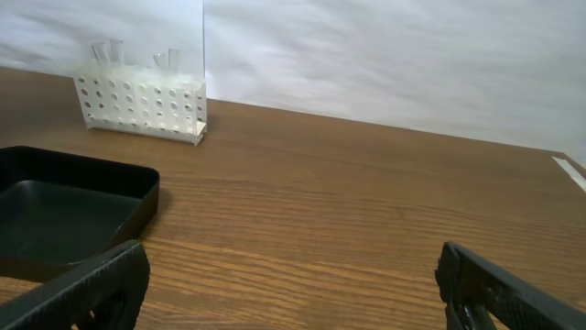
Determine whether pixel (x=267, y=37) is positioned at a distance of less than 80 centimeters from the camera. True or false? true
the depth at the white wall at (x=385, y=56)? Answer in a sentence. The camera is 55.3 centimeters from the white wall at (x=385, y=56).
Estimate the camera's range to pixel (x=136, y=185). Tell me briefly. Estimated at 33.6 centimeters.
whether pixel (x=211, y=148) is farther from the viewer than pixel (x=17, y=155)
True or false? true
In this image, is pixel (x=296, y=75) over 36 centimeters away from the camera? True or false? true
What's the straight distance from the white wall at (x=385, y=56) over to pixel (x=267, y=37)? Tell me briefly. Roughly 22.0 centimeters in a straight line.
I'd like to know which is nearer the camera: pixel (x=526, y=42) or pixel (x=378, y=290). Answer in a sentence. That's pixel (x=378, y=290).
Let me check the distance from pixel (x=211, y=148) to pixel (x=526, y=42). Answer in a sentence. The distance is about 57.2 centimeters.
